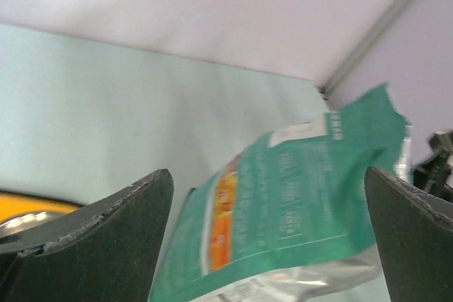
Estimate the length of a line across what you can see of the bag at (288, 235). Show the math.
Physical size ~ 18.8 cm
Endpoints: (250, 145), (314, 296)
Size in pixels = sqrt((314 - 250)**2 + (296 - 145)**2) = 164 px
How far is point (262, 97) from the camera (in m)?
0.871
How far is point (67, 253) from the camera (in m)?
0.074
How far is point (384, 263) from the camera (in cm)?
12.5
